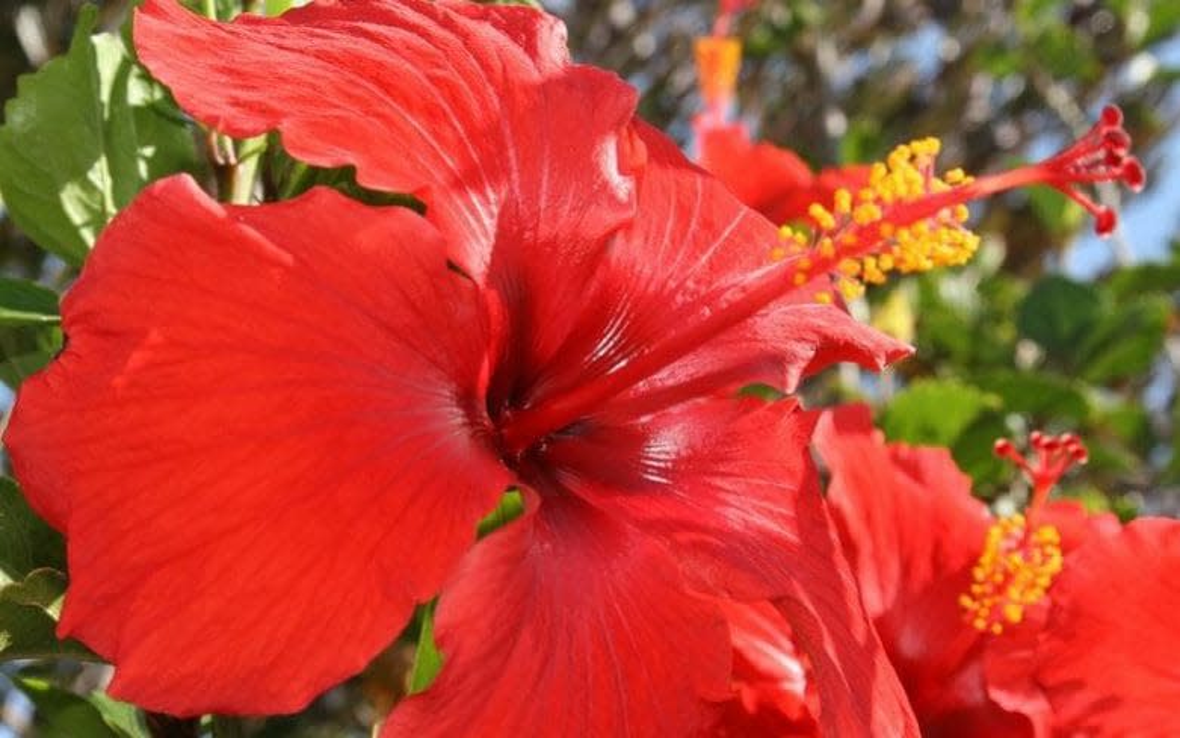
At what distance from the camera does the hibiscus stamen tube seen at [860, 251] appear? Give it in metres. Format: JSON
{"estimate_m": 0.275}

